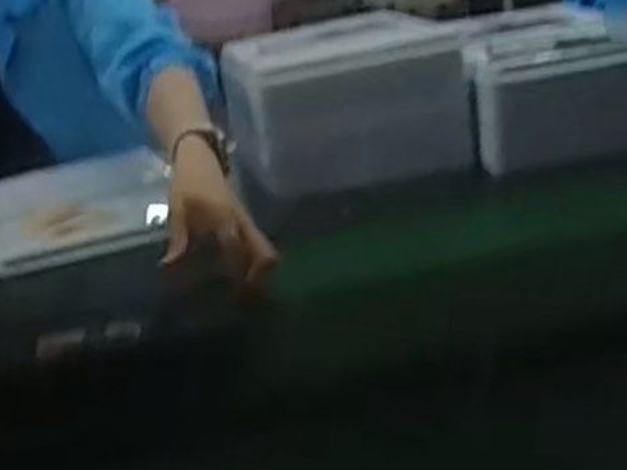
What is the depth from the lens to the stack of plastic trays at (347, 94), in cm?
121.5
